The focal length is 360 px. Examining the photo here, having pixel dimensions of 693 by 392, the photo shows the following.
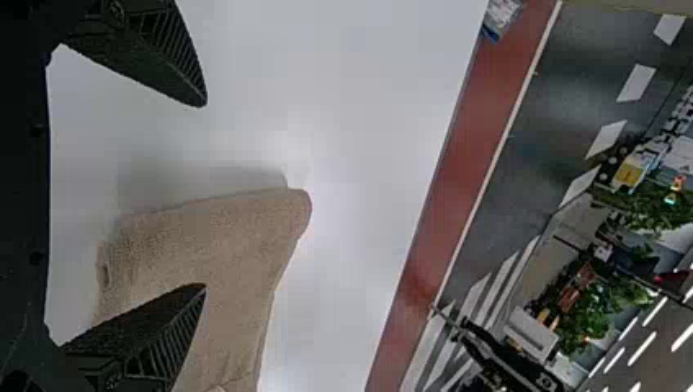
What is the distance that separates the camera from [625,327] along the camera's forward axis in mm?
10508

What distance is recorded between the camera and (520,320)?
22.442 feet

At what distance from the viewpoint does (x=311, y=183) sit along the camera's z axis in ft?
1.226

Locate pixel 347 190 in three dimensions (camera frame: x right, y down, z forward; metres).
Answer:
(0.001, -0.005, 0.421)

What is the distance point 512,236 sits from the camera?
461.1 centimetres

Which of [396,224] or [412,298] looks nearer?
[396,224]

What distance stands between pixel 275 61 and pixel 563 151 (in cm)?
500.6

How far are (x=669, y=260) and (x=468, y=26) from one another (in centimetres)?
1333.2

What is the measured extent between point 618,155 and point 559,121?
199.60 inches

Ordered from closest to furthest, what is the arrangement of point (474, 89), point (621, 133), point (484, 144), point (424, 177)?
point (424, 177) → point (474, 89) → point (484, 144) → point (621, 133)

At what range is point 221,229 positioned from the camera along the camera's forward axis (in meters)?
0.313

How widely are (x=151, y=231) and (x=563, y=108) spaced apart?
4284 mm

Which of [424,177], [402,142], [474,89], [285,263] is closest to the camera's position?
[285,263]

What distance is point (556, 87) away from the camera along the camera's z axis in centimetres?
324.5

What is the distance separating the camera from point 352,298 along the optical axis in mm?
561

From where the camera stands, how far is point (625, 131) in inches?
274.40

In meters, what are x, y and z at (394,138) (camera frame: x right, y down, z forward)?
(0.059, -0.069, 0.436)

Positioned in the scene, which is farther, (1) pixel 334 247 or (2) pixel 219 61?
(1) pixel 334 247

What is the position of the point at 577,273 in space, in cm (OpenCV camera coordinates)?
(703.1, 241.0, 1067.6)

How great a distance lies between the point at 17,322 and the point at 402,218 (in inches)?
18.89

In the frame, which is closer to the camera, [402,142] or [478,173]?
[402,142]

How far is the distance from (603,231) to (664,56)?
180.52 inches

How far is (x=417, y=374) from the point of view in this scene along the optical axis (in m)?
4.651
